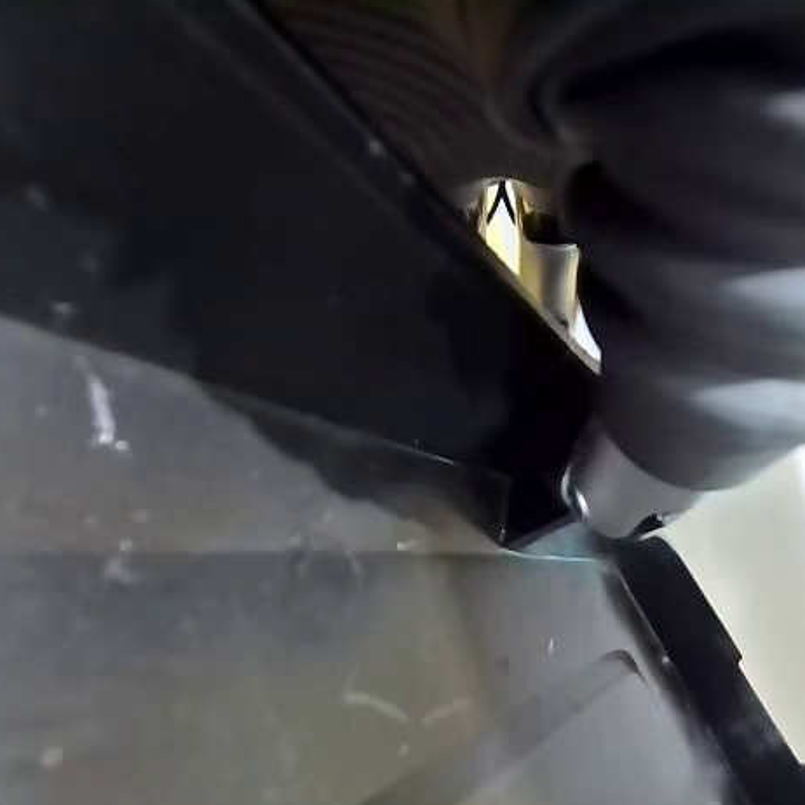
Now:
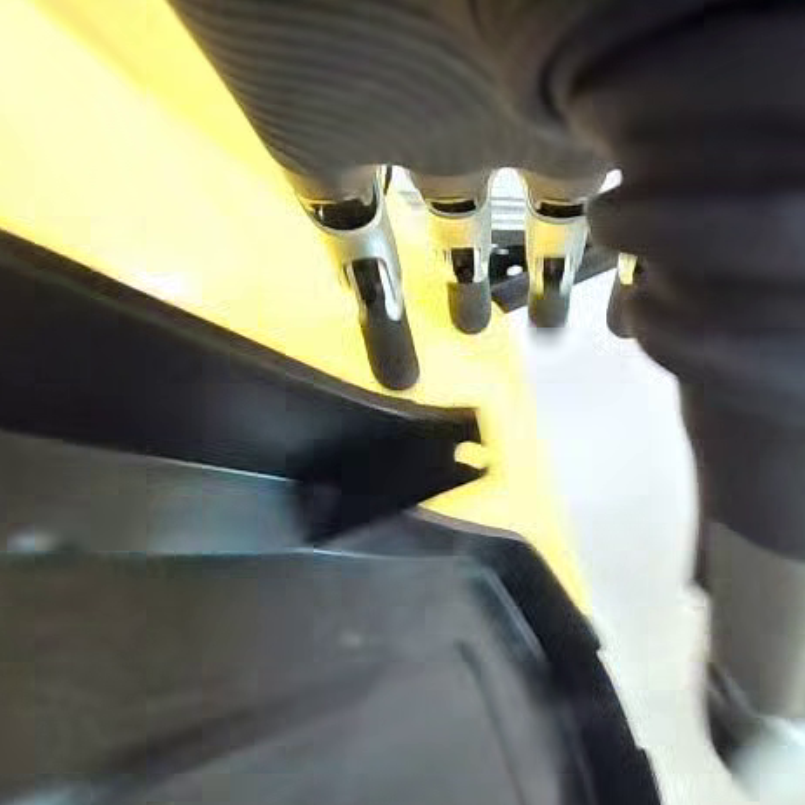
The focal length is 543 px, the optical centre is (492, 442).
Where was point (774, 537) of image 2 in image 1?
on the gripper
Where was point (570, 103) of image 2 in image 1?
on the gripper
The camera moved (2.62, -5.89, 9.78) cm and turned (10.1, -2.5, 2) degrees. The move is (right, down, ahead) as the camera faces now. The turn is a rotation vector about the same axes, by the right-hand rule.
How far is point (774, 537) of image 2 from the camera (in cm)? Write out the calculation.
Same point in image 1: it moves with the camera, so can't triangulate
Depth by eye: about 8.2 cm
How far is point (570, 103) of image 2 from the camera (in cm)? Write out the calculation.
Same point in image 1: it moves with the camera, so can't triangulate
Depth by eye: about 6.0 cm
